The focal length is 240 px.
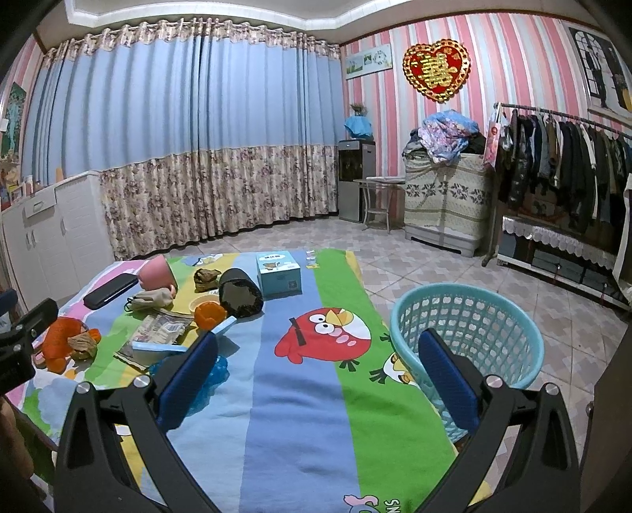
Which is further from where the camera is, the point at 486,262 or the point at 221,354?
the point at 486,262

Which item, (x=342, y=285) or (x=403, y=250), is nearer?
(x=342, y=285)

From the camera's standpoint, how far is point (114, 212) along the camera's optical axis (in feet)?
5.434

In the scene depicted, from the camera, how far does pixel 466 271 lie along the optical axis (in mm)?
1550

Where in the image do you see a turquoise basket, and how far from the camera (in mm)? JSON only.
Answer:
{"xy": [470, 328], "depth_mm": 386}

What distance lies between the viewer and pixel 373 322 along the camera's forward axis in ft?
1.130

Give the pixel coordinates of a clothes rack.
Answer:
(561, 166)

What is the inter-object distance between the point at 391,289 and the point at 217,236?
2.010 m

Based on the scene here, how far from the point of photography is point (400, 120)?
2.371 meters

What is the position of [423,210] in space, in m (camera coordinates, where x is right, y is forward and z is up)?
(0.961, 2.026, 0.438)

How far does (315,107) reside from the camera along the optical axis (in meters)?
2.657

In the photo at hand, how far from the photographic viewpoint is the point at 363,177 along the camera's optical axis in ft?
9.056

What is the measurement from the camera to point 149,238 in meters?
2.003

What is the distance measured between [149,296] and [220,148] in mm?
2327

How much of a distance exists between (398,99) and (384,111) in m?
0.248

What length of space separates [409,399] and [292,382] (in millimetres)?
125

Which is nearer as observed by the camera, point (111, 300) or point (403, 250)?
point (111, 300)

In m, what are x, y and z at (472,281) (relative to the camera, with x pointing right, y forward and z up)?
(1.053, 1.412, -0.151)

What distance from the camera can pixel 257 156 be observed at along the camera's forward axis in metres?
2.477
